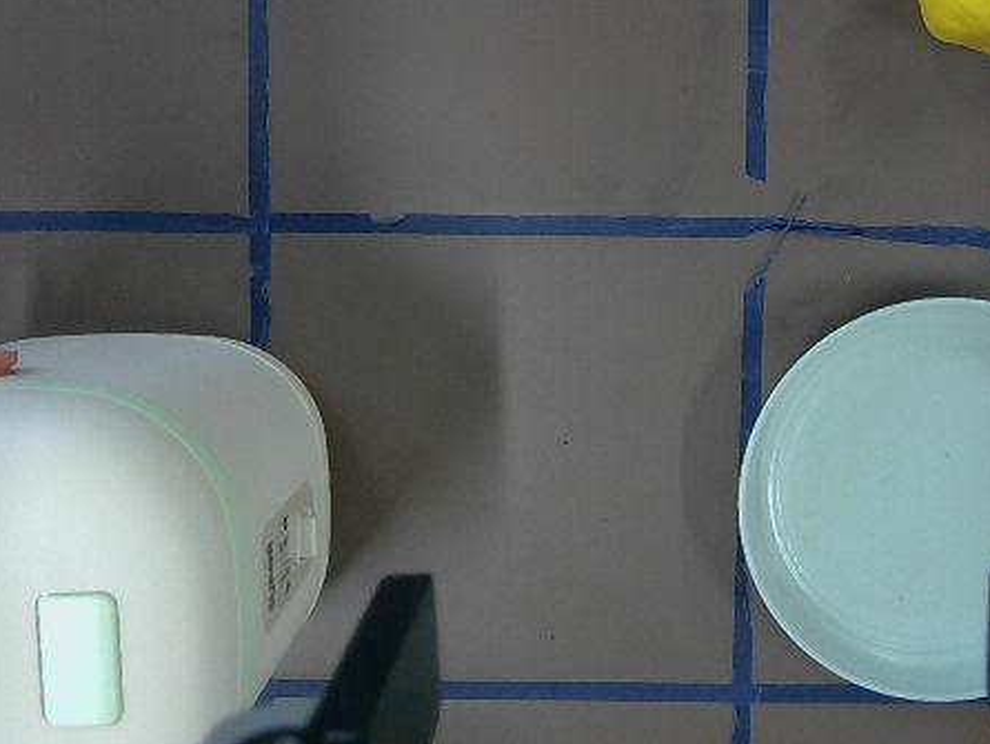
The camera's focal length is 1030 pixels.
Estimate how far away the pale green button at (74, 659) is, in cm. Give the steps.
Real size ≈ 2.5 cm
Edges: (41, 659), (118, 659)
Size in the image = 118 - 41 = 77 px
Depth = focal length · real size / size in the image = 1030 · 2.5 / 77 = 33.4 cm
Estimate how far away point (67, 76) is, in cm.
50.4
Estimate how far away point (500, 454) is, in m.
0.518
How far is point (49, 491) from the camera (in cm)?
33.1
